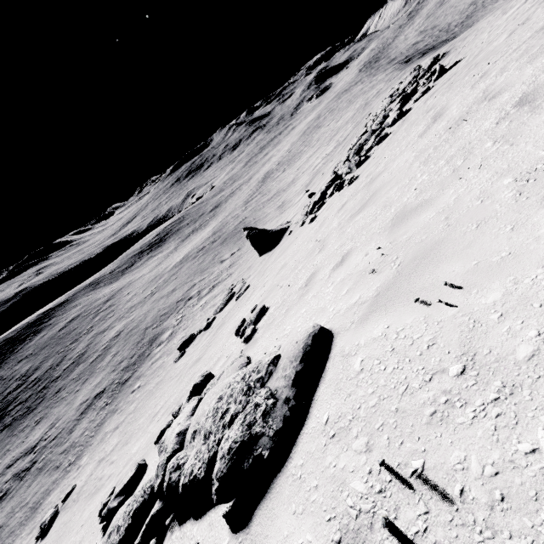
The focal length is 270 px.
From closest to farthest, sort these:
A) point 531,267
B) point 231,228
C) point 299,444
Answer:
point 531,267, point 299,444, point 231,228

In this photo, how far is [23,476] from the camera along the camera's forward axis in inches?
742

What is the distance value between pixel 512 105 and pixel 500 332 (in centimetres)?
416

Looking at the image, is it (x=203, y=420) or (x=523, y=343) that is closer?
(x=523, y=343)

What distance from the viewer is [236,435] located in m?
2.88

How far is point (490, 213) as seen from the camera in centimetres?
264

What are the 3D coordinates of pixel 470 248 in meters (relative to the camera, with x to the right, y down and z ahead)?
(1.83, -0.22, 2.50)

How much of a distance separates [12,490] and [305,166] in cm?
3901

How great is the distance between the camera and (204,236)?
127 ft

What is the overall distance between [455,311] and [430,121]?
7487 mm

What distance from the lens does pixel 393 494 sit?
1.53 meters

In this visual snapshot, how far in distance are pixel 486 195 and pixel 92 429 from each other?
73.0 ft

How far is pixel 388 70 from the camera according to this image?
153 ft

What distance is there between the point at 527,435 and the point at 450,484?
431mm

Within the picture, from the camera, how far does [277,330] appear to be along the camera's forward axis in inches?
217

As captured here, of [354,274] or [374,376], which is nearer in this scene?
[374,376]

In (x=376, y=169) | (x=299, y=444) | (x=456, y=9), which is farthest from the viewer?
(x=456, y=9)

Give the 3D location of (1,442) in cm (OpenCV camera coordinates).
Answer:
(-2476, 1559, 2488)

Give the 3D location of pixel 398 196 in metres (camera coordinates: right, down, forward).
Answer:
(2.39, -1.42, 5.15)

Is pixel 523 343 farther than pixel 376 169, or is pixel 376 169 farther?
pixel 376 169

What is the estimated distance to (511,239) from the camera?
2.20 meters

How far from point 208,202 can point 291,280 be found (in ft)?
226

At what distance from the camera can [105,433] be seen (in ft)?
48.5
